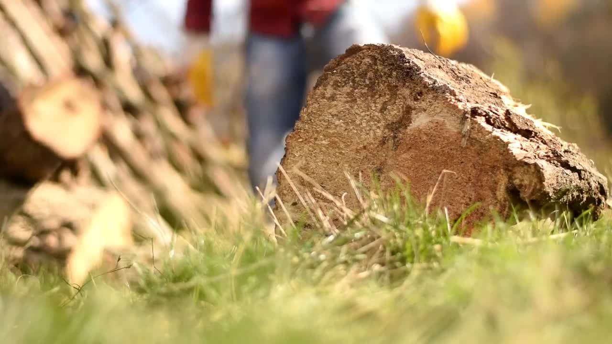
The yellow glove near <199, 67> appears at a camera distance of 2.86 m.
